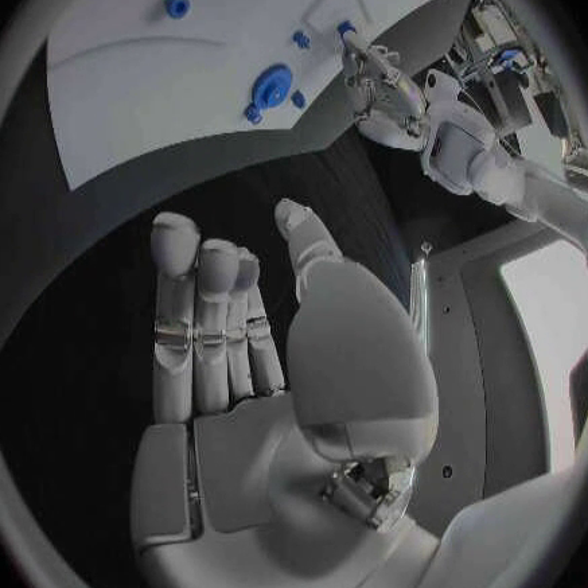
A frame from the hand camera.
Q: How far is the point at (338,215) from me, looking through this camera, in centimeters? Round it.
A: Its depth is about 129cm.
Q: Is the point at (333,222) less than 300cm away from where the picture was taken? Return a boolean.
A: true
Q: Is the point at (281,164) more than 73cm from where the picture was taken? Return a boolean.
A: true
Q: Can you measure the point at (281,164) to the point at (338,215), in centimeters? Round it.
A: Approximately 54cm.
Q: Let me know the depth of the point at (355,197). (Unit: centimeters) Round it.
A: Estimated at 152cm.
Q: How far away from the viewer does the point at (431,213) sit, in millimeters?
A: Estimated at 2067mm.
